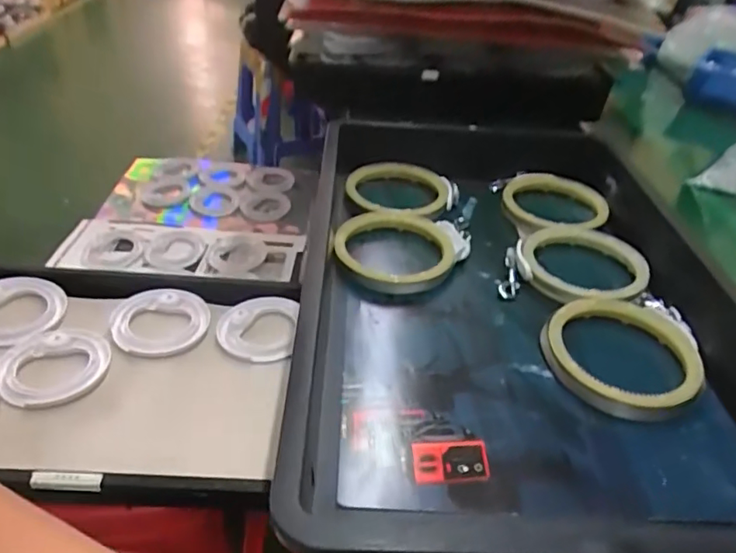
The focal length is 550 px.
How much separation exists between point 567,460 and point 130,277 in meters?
0.687

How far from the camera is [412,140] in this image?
0.747m

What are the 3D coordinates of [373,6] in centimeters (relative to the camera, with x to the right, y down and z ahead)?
(0.6, -33.5, 68.3)

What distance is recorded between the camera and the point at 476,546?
27.8 centimetres

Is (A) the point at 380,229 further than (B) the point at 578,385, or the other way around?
(A) the point at 380,229

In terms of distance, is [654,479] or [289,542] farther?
[654,479]

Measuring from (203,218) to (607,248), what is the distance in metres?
1.089

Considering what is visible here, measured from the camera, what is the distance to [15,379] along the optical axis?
0.688m

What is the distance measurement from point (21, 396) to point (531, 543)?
2.106 feet

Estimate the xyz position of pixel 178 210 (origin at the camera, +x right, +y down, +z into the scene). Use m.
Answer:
(-0.492, -0.170, 1.429)

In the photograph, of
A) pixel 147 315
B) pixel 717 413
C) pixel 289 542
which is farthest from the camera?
pixel 147 315

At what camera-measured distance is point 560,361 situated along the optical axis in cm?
46.4

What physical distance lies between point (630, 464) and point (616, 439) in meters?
0.022

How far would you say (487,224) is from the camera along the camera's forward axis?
0.645 metres

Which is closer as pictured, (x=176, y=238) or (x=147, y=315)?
(x=147, y=315)

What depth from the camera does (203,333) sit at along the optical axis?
78.7cm

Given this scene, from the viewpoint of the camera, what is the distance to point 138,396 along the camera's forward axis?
27.76 inches

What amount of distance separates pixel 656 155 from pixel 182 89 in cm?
188.1

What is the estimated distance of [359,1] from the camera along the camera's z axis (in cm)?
66.7

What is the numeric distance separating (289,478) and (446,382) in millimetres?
190

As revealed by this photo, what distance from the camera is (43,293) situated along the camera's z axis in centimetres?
79.5

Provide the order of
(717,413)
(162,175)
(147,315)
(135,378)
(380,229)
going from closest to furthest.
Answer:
1. (717,413)
2. (380,229)
3. (135,378)
4. (147,315)
5. (162,175)

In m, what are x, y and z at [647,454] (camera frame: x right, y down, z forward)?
(0.208, 0.133, 0.410)
